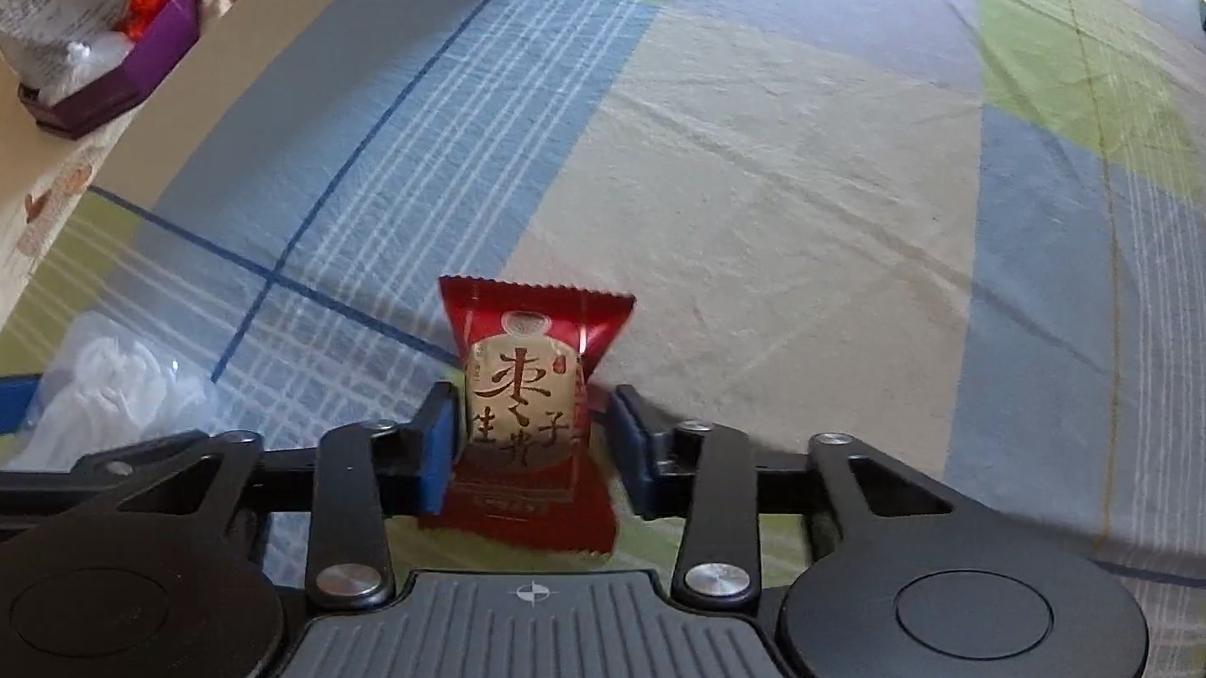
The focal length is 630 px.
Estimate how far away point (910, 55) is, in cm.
22.9
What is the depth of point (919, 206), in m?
0.191
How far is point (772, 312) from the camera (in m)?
0.178
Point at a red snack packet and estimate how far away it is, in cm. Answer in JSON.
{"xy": [498, 495], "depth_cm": 13.2}
